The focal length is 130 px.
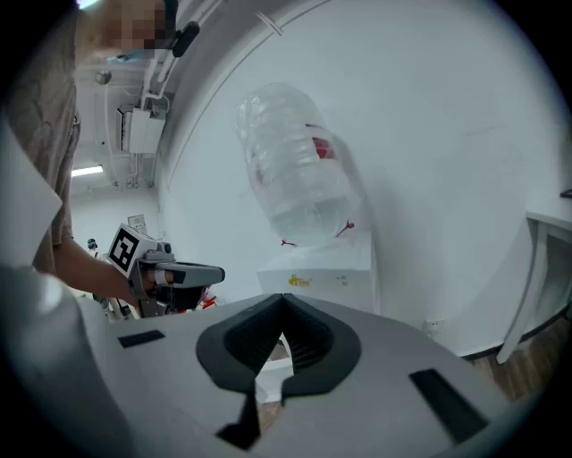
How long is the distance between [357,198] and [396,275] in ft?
1.125

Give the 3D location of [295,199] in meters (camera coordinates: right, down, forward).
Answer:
(0.022, -0.062, 0.308)

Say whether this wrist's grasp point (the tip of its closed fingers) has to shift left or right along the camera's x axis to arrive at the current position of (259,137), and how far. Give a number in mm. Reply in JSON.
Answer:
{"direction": "left", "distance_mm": 63}

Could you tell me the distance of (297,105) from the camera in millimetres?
286

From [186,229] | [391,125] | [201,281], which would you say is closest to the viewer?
[201,281]

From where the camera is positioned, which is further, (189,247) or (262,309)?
(189,247)

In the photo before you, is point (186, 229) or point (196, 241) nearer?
point (196, 241)

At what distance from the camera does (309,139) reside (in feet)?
0.935

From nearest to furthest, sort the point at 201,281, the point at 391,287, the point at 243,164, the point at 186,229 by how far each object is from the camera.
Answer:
the point at 201,281, the point at 391,287, the point at 243,164, the point at 186,229

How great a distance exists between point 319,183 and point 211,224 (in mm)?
1086

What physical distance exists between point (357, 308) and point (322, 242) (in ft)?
0.583

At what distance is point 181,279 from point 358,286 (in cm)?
29.1

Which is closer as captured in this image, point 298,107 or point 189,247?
point 298,107

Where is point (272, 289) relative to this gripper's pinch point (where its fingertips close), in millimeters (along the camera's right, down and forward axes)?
(-32, 123, 249)

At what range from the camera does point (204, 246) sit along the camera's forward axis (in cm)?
128.5

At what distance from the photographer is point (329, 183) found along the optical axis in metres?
0.294

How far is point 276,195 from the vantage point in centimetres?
33.3

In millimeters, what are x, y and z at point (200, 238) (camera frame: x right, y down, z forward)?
(-911, 127, 1298)

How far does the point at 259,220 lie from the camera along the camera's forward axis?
0.740m

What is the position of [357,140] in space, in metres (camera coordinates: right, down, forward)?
(0.255, -0.307, 0.404)

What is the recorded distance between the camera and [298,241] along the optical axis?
371 mm

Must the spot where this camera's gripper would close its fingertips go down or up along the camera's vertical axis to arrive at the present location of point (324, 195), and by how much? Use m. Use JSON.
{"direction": "up", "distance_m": 0.123}

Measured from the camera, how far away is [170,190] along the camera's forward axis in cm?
187.6

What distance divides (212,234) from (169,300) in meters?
1.051

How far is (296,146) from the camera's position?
0.285 metres

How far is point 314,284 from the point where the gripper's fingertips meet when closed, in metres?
0.196

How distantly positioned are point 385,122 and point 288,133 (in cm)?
36.7
